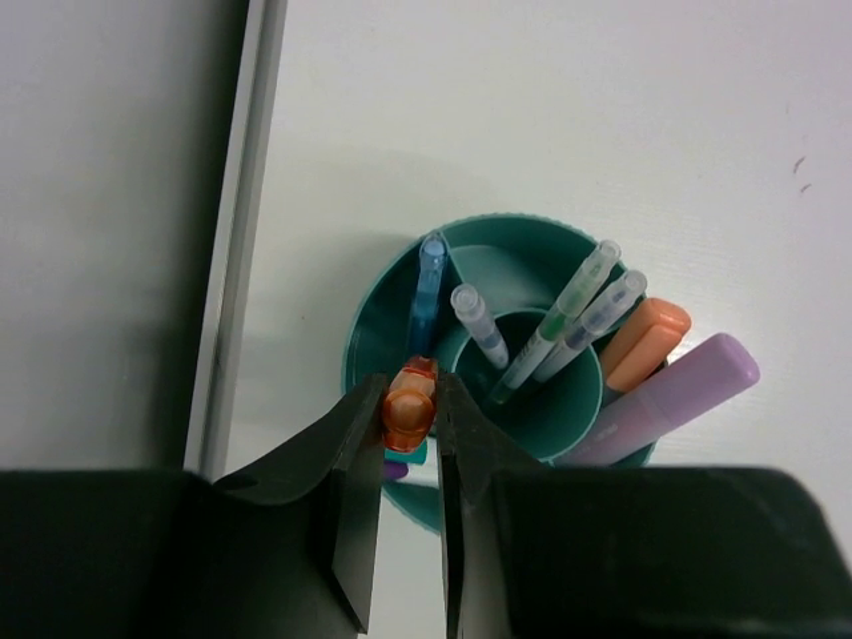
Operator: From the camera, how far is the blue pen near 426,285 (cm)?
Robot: 21.6 cm
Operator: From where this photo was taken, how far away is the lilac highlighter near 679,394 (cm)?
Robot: 21.4 cm
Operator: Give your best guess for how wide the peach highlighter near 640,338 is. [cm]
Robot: 2.2 cm
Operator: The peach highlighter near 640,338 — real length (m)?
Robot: 0.048 m
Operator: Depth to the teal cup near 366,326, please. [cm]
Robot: 22.7 cm
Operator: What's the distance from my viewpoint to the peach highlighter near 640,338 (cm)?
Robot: 22.1 cm
